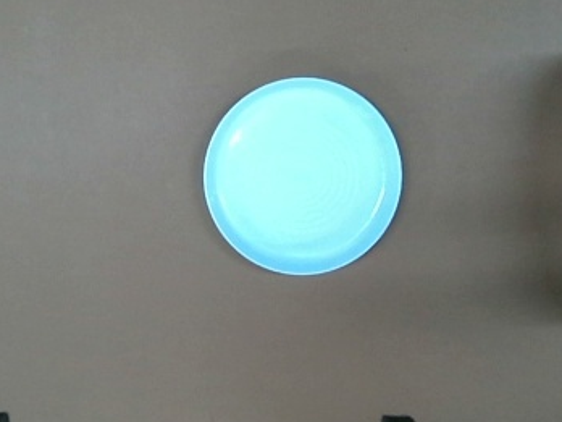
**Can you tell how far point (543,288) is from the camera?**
I'd say 62.2 cm.

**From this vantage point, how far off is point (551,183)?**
Maybe 61.2 cm.

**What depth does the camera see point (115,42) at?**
59.6 cm from the camera.

